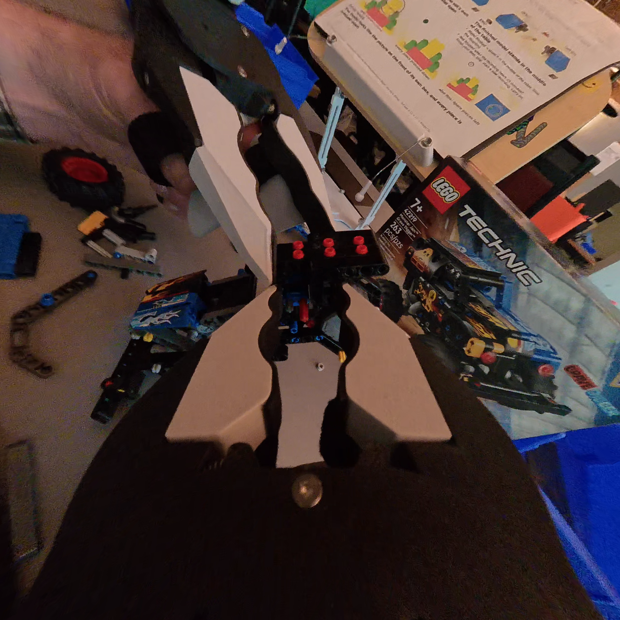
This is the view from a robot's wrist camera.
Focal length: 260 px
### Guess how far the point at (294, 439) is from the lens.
8.6 in

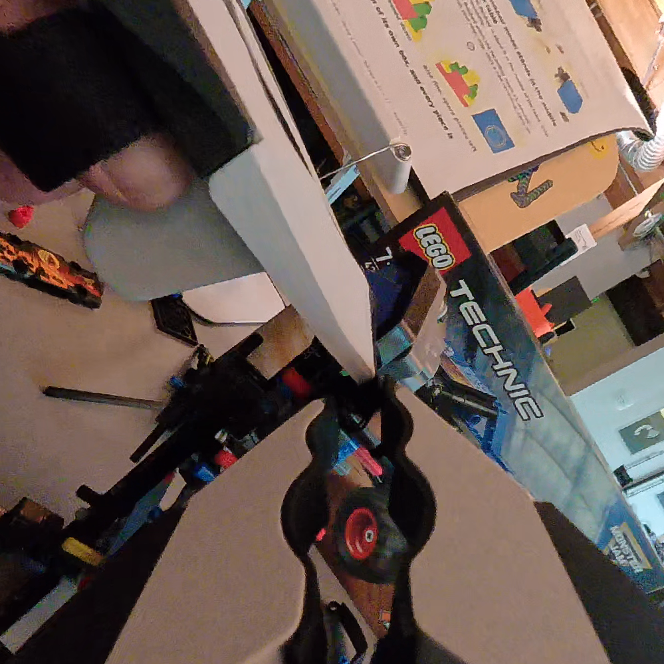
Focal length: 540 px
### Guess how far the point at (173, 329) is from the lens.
14.3 in

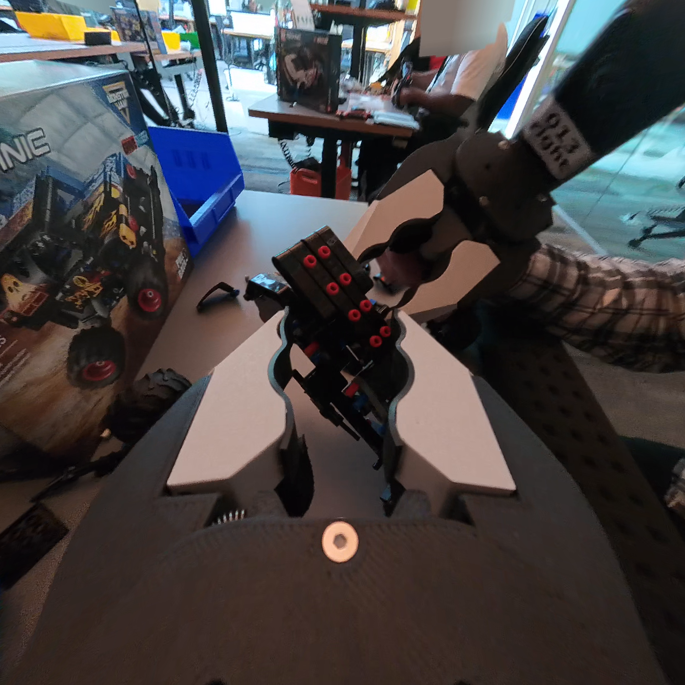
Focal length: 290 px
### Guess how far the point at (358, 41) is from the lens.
78.2 in

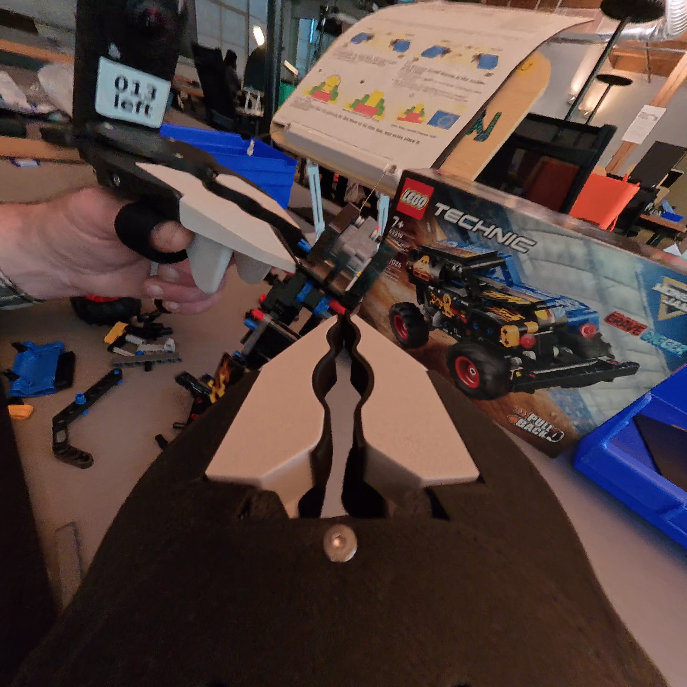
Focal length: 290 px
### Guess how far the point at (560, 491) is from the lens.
10.4 in

